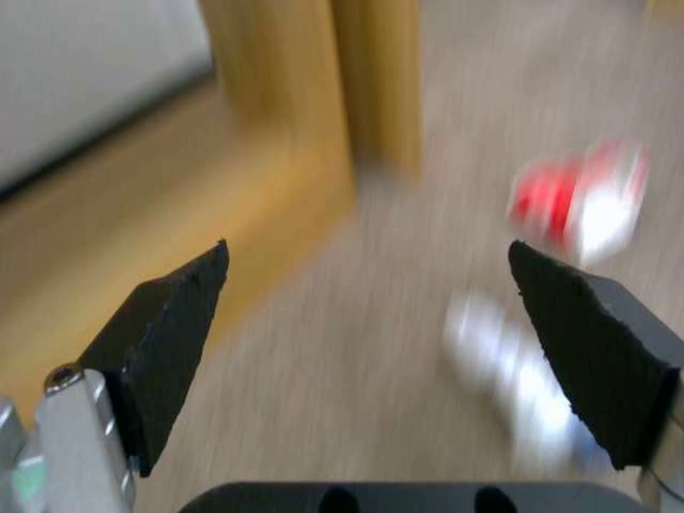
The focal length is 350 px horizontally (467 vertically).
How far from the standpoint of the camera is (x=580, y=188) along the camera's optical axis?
417 mm

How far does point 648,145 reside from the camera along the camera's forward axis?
0.505m

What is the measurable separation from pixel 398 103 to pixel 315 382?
307mm

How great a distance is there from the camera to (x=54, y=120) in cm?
73.7

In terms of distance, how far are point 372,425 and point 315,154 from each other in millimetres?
281

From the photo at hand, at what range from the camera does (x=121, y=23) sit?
757 millimetres

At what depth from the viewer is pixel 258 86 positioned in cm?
57.3

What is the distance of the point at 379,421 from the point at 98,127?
821 millimetres

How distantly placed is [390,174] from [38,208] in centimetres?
56.4

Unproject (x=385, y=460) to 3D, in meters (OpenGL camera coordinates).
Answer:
(0.042, -0.150, -0.337)

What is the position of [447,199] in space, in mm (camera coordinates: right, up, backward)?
(158, 64, -521)

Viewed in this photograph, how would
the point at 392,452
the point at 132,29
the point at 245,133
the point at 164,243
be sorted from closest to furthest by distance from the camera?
the point at 392,452 < the point at 164,243 < the point at 245,133 < the point at 132,29

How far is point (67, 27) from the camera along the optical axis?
701 millimetres

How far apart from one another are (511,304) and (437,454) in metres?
0.164

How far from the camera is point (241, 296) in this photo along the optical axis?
1.478 feet

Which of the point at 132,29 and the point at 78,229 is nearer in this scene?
the point at 78,229

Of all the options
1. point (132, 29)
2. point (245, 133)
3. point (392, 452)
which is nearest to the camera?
point (392, 452)

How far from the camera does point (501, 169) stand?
0.536m

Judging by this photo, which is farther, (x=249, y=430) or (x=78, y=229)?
(x=78, y=229)

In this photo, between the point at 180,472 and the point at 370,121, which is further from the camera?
the point at 370,121

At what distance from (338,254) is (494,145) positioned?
301 mm

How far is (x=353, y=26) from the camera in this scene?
47.9 cm

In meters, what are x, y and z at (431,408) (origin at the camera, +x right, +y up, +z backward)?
(0.091, -0.118, -0.355)
